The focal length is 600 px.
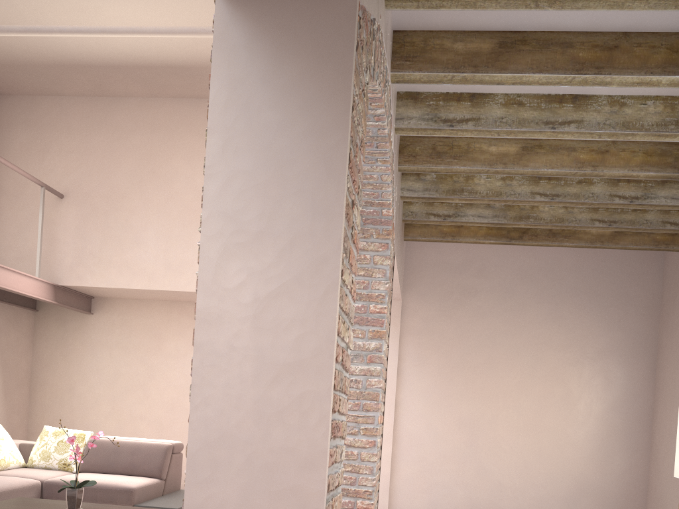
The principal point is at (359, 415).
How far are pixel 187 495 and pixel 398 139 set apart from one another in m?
2.97

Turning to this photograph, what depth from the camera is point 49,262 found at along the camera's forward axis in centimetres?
647

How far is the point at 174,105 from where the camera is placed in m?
6.33

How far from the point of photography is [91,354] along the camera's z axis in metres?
7.14

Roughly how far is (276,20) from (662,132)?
8.09 ft

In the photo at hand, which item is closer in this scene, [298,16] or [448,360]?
[298,16]

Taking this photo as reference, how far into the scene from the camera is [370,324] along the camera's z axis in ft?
12.5

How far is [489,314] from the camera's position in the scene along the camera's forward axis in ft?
19.8

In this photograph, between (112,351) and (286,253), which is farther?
(112,351)

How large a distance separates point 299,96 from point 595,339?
4.99m

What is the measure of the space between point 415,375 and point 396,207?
92.8 inches

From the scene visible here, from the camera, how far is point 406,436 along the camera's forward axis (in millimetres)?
6115

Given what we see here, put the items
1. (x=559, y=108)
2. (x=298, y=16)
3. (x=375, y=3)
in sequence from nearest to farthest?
(x=298, y=16)
(x=375, y=3)
(x=559, y=108)

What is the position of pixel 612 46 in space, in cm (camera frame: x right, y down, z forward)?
(113, -165, 270)

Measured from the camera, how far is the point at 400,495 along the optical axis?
6.12 metres

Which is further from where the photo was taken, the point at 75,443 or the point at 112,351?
the point at 112,351

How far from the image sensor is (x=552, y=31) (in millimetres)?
2724

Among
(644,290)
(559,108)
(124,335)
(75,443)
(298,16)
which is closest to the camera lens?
(298,16)

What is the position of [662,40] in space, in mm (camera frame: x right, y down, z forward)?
(1347, -1669, 2679)

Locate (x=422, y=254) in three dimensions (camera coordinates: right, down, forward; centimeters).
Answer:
(64, -163, 609)

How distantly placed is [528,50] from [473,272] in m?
3.33

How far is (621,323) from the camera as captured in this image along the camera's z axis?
591cm

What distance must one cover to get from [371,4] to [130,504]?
4026 millimetres
